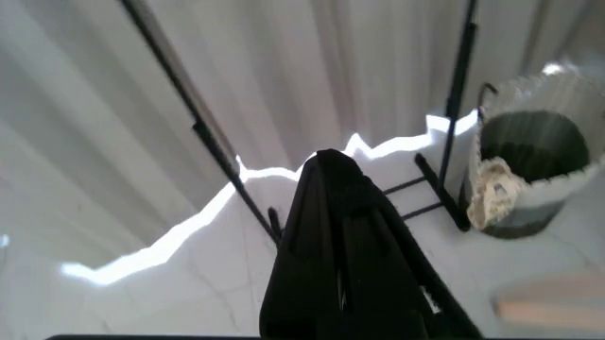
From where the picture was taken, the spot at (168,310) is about 1.27 m away.
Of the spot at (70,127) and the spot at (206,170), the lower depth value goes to the spot at (70,127).
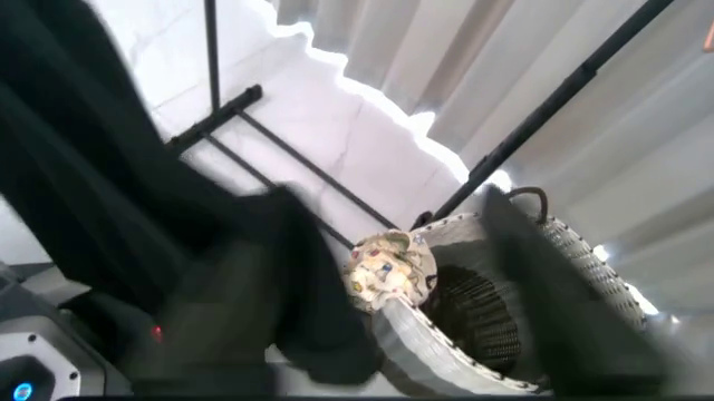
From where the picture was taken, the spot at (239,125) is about 1.18 m away.
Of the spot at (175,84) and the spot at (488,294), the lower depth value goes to the spot at (488,294).
